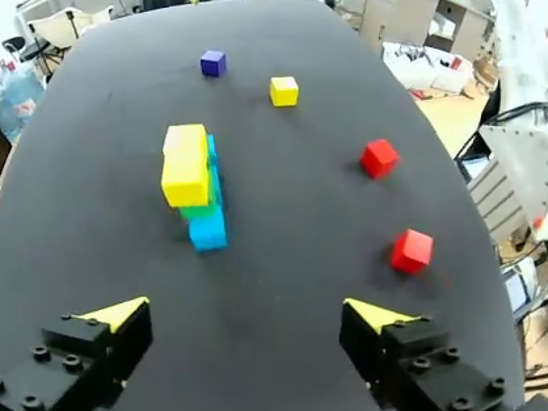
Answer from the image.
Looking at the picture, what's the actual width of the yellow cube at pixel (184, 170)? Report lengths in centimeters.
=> 3.5
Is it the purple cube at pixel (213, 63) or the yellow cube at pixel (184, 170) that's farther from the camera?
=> purple cube
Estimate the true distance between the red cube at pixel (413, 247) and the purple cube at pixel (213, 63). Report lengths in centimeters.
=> 36.4
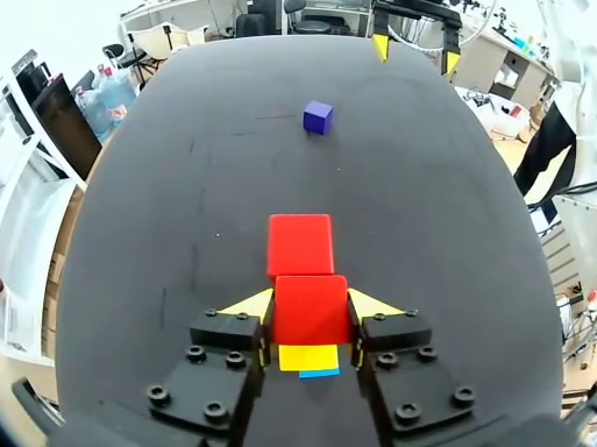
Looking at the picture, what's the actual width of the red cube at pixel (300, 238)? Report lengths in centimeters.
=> 3.0
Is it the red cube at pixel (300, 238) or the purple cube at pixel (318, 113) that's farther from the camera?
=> purple cube
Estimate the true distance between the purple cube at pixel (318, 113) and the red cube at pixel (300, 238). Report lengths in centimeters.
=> 22.9
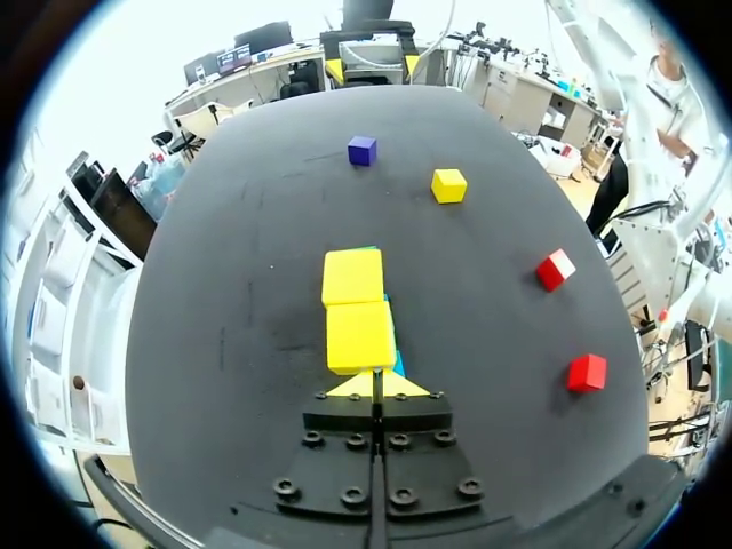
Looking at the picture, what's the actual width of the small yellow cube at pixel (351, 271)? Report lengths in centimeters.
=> 3.1
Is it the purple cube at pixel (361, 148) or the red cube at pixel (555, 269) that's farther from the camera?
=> purple cube
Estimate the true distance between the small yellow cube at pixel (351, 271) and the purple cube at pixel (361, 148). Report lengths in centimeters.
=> 23.0
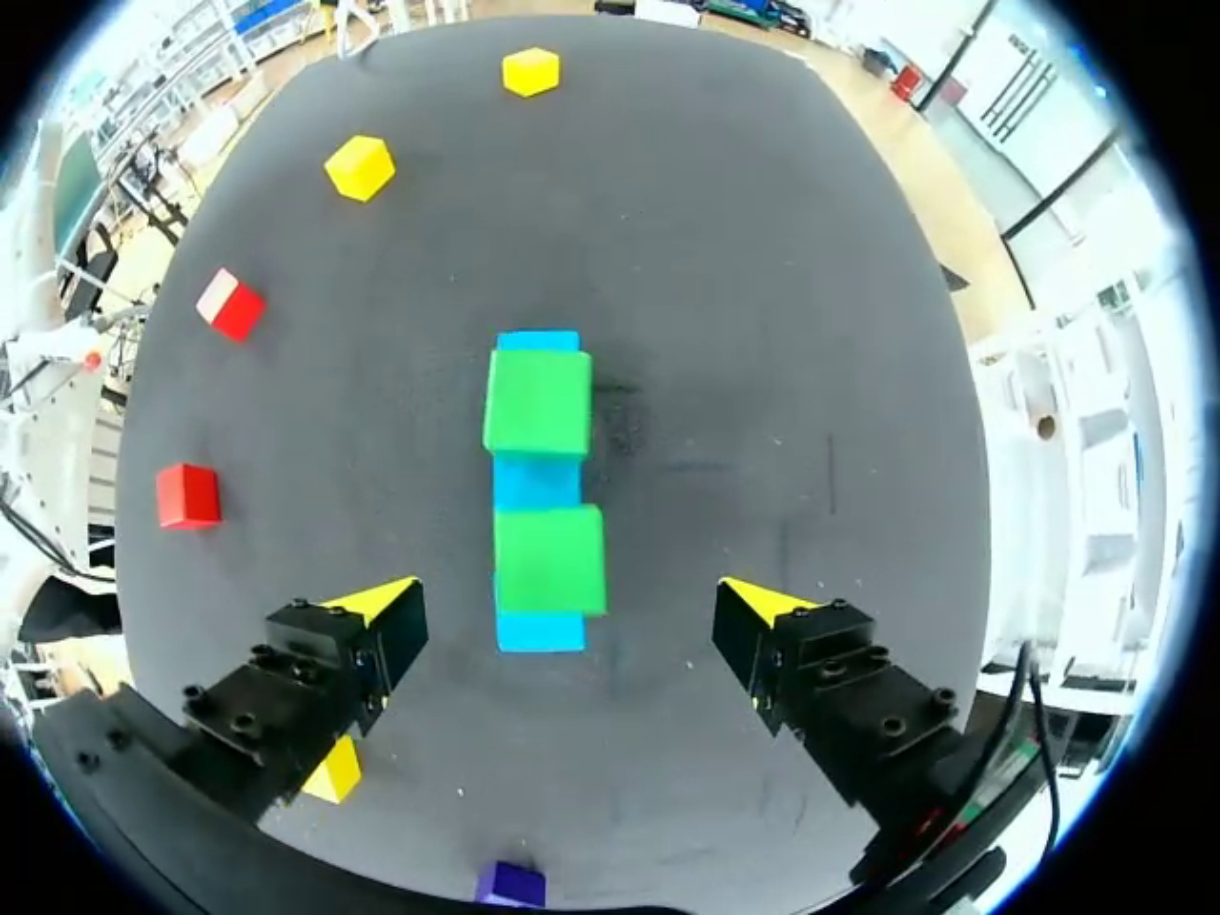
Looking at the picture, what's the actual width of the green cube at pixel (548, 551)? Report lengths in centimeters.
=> 2.9
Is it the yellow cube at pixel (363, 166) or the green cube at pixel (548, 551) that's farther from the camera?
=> yellow cube
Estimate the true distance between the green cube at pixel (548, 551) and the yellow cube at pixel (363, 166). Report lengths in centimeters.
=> 24.5
